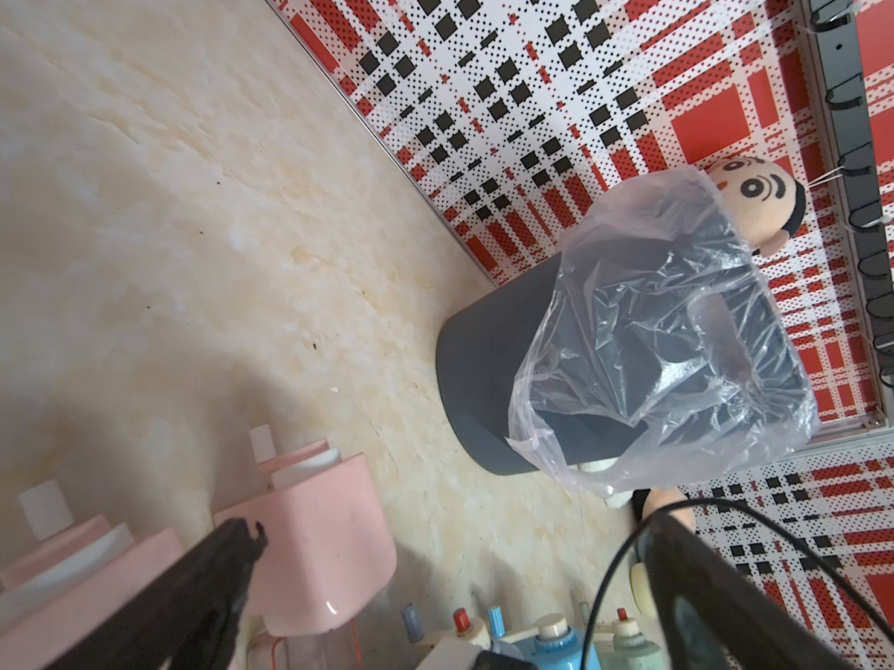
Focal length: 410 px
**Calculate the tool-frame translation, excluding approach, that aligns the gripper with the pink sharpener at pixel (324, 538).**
left by 0.056 meters / down by 0.086 meters

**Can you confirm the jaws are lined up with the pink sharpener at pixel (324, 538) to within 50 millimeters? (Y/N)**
N

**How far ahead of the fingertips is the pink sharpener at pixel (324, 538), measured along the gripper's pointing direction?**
about 0.061 meters

